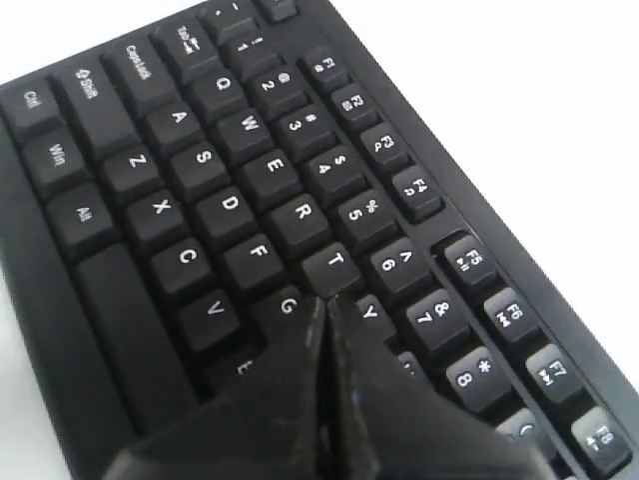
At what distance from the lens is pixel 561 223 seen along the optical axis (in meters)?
0.181

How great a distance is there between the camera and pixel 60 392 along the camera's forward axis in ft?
0.457

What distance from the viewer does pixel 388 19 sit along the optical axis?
0.717 feet

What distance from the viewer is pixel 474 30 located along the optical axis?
217mm

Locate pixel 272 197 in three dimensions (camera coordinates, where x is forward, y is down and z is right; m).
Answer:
(0.158, -0.007, -0.015)

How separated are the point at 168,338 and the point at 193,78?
0.091 metres

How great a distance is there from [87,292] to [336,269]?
7.4 centimetres

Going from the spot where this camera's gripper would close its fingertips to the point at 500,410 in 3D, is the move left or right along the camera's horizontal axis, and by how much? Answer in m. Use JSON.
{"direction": "right", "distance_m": 0.048}

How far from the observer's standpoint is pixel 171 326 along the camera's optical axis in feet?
0.471

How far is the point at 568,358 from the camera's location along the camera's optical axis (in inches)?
5.59

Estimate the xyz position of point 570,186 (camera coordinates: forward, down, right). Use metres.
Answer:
(0.187, -0.013, 0.095)

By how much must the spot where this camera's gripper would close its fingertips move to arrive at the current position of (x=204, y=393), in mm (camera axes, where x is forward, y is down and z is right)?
(16, 14, -33)

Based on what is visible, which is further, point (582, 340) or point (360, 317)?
point (582, 340)

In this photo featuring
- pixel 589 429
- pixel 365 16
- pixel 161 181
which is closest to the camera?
pixel 589 429

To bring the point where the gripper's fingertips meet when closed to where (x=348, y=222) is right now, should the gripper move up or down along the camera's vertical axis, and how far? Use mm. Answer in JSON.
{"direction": "up", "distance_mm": 33}

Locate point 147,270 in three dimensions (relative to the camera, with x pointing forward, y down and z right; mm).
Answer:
(149, 15, -52)

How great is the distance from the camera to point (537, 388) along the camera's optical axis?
137mm

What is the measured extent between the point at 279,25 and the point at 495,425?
6.05 inches

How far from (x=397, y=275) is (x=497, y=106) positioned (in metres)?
0.095

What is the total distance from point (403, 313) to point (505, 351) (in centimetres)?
3.0

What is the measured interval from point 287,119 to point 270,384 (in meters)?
0.110

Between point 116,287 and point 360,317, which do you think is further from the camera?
point 116,287

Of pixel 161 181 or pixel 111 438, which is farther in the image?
pixel 161 181

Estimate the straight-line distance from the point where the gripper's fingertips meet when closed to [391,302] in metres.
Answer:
0.035

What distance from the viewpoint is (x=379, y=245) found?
0.506ft

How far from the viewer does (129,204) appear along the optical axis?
157 millimetres

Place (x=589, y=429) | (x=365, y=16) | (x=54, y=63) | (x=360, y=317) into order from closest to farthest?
(x=360, y=317) → (x=589, y=429) → (x=54, y=63) → (x=365, y=16)
